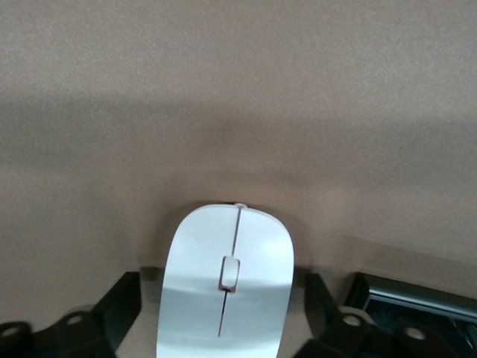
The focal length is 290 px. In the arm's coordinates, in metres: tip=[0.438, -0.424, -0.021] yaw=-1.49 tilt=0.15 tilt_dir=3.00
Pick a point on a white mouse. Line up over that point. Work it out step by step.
White mouse: pixel (227, 287)
Going straight down, the gripper lands at: (222, 291)
Offset right in the image ~ 0.006 m
Offset up in the image ~ 0.029 m
Image right, in the arm's axes = (cos(yaw), sin(yaw)) = (cos(-1.49), sin(-1.49)) = (0.081, -0.997)
Image up, in the arm's axes = (-sin(yaw), cos(yaw)) = (0.997, 0.081)
Move = offset right * image right + offset up * image up = 0.006 * (0.081, -0.997) + 0.029 * (0.997, 0.081) = (0.029, -0.004) m
New position = tip + move = (0.438, -0.424) + (0.029, -0.004) = (0.467, -0.428) m
Length of the move = sqrt(0.029**2 + (-0.004)**2) = 0.029 m
Lined up to begin with (within 0.02 m)? 0.029 >= 0.02, so no
